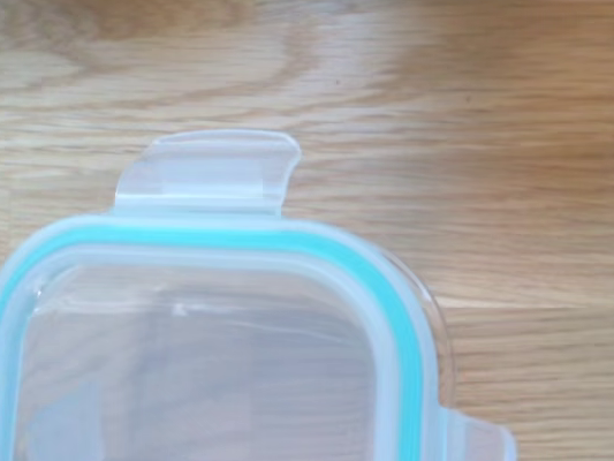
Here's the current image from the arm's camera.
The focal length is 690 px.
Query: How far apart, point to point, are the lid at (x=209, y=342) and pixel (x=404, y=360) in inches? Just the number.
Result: 2.7
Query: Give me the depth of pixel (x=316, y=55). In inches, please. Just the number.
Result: 9.6
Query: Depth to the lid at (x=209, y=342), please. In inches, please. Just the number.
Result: 9.5
